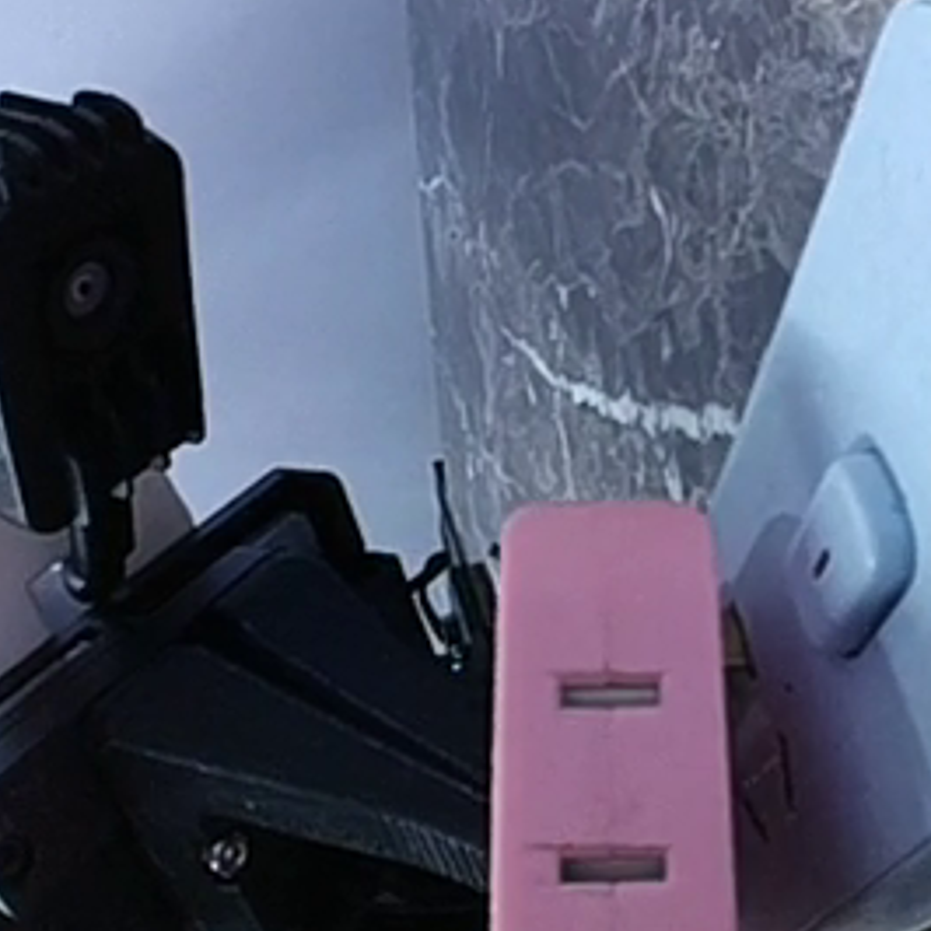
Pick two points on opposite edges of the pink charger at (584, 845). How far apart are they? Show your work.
Actual span: about 1.7 cm
Opposite edges: (495, 845), (729, 845)
Apparent span = 729 - 495 = 234 px
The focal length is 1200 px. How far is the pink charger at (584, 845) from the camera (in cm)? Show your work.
Depth = focal length * actual span / apparent span = 1200 * 1.7 / 234 = 8.7 cm
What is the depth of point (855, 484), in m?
0.078
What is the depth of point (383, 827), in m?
0.142
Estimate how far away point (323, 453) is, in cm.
75.0
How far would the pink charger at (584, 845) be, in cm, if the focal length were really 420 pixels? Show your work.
Depth = focal length * actual span / apparent span = 420 * 1.7 / 234 = 3.1 cm
